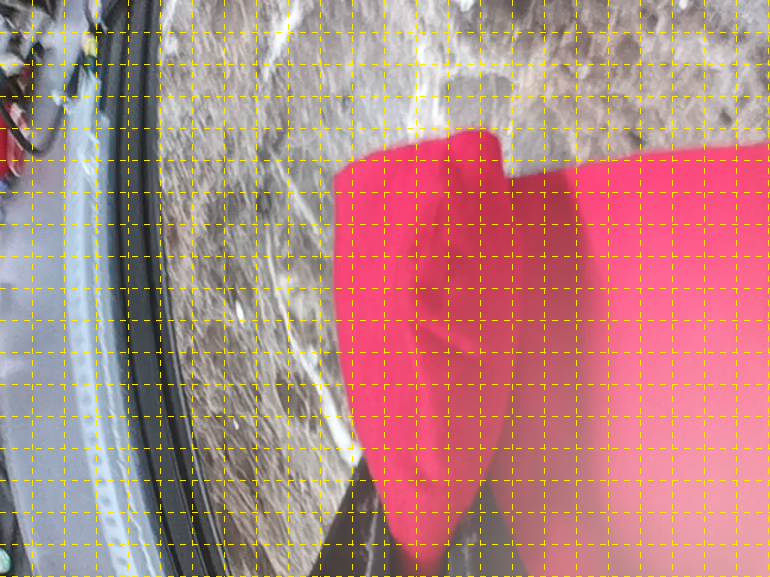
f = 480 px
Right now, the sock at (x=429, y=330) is 33 mm from the gripper tips.
